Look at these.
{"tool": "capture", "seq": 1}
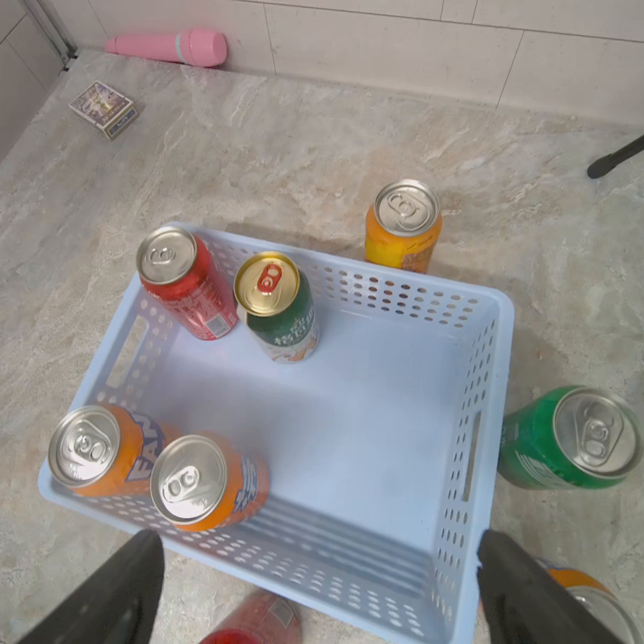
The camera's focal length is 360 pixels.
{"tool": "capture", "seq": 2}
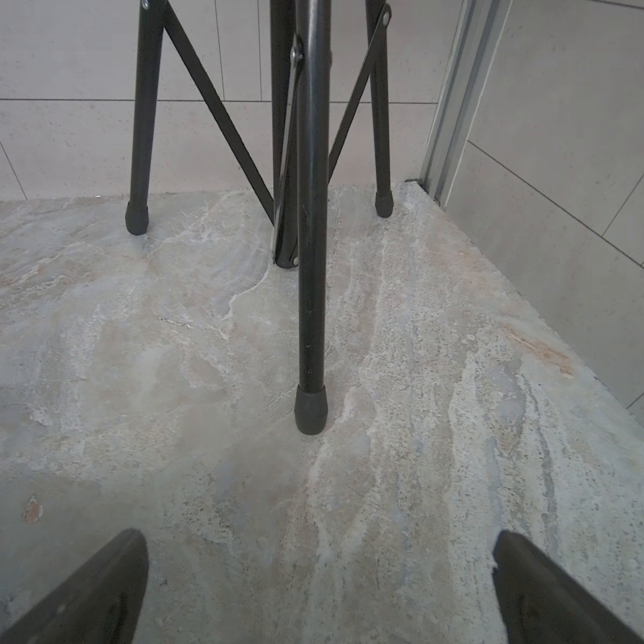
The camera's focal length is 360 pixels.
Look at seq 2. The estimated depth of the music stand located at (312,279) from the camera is 16.8 cm.
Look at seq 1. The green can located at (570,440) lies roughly 21.3 cm from the fingertips.
